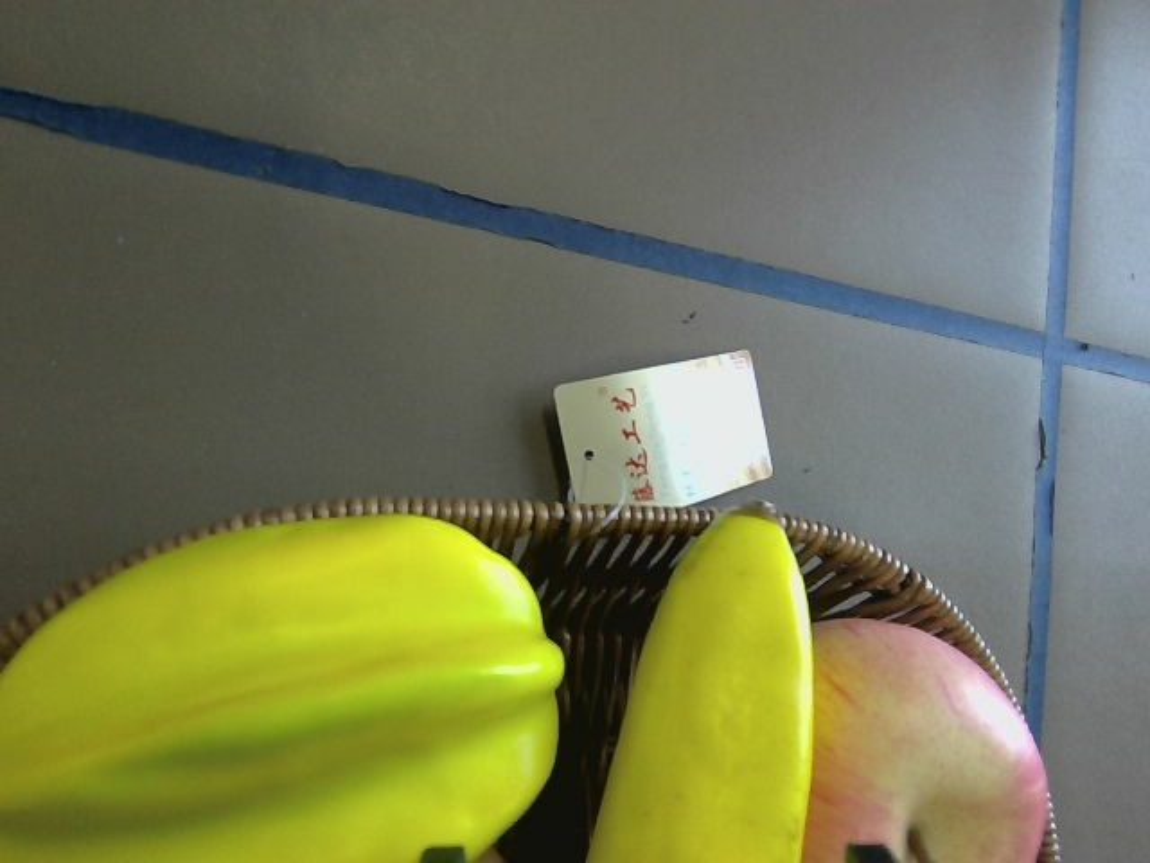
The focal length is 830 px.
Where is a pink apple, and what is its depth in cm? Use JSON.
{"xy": [928, 763], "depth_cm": 18.1}
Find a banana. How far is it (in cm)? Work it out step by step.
Location: (708, 781)
Edge pixels: (635, 678), (812, 702)
Span in the image = sqrt((812 - 635)^2 + (702 - 678)^2) = 179 px
Real span: about 3.5 cm
Depth = focal length * real span / span in the image = 830 * 3.5 / 179 = 16.2 cm
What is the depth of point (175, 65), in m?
0.210
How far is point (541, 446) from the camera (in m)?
0.240
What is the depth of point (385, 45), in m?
0.230
